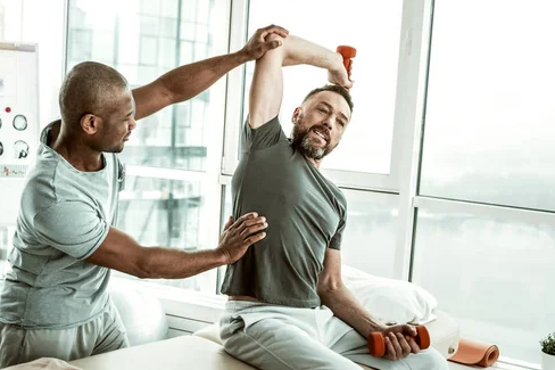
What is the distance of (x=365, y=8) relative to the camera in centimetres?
317

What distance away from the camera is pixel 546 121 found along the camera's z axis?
2.81 meters

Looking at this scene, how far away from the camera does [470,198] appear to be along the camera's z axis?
2.98m

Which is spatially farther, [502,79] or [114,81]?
[502,79]

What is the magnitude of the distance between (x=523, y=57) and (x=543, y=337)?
118cm

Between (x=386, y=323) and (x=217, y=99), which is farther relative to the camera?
(x=217, y=99)

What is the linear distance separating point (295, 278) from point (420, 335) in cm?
42

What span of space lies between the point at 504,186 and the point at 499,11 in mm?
741

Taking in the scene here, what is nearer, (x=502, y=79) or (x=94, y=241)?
(x=94, y=241)

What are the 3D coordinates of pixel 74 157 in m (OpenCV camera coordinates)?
(-0.54, -0.07, 1.78)

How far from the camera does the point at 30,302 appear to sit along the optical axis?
175 cm

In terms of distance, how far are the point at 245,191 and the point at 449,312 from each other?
1.42 metres

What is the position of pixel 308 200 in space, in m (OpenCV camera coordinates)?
(0.10, 0.05, 2.11)

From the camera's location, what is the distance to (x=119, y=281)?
352 cm

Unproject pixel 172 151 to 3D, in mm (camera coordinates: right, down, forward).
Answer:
(-584, -183, 3699)

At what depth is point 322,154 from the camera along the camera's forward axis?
2201mm

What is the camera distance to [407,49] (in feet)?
9.96

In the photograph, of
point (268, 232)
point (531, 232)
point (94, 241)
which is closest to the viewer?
point (94, 241)

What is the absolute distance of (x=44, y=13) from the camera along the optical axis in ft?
12.6

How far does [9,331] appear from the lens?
1.79 metres

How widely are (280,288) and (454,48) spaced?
1543 millimetres

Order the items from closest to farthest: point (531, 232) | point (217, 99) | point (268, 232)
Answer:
point (268, 232) → point (531, 232) → point (217, 99)

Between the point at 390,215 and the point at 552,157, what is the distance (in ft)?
2.44
